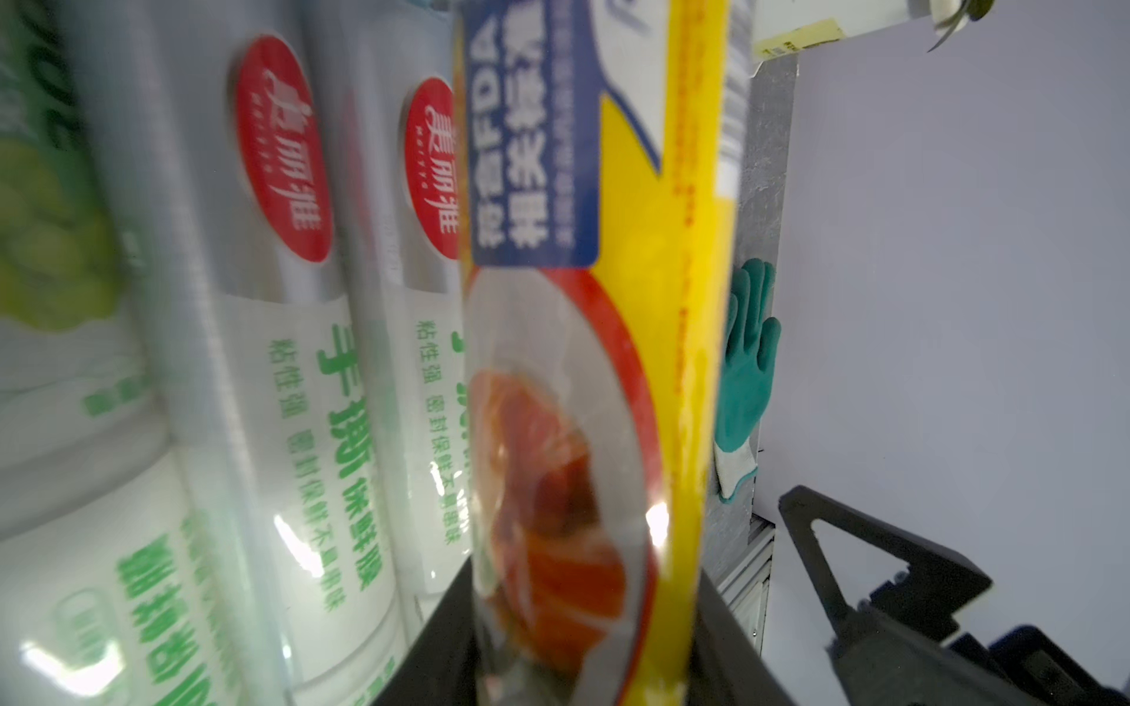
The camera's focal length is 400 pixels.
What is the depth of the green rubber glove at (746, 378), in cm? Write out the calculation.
Physical size ≈ 17.6 cm
Opposite edges: (739, 446), (761, 260)
Size in pixels = √((761 − 739)² + (446 − 260)²) = 187 px
Distance from the camera = focal length × physical size ÷ size in pixels = 400 × 17.6 ÷ 187 = 37.6 cm
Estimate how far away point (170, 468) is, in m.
0.097
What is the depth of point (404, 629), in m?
0.153
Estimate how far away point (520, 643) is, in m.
0.056
